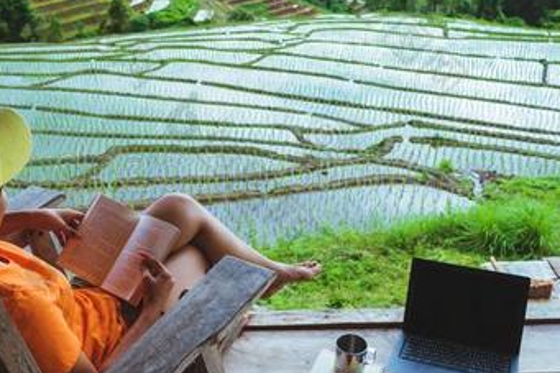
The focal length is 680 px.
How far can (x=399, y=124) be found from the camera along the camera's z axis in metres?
6.59

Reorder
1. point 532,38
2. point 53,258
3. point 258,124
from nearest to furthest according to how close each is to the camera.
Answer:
point 53,258, point 258,124, point 532,38

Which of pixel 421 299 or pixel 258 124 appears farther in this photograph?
pixel 258 124

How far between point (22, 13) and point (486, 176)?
553 inches

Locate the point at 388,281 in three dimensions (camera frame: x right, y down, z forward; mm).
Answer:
(459, 405, 2969)

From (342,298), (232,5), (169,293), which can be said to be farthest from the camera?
(232,5)

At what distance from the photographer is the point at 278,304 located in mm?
2744

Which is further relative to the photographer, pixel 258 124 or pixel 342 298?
pixel 258 124

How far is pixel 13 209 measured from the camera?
6.32ft

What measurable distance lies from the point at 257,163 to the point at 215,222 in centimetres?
313

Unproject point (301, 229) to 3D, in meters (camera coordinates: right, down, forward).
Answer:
(0.12, 0.25, 4.05)

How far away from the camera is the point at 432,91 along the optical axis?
7932 mm

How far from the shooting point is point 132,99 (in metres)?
7.10

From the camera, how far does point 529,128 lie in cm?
664

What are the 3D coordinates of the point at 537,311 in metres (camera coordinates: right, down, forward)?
(0.86, 0.41, 2.36)

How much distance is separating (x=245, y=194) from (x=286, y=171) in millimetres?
586

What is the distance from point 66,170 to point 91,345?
3520mm

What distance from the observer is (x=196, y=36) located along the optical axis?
1195 cm

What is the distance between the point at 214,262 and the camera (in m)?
2.09

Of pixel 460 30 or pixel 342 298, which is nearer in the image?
pixel 342 298

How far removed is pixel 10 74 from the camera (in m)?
8.39

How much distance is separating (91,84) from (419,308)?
640cm

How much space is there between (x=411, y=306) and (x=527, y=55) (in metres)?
9.07
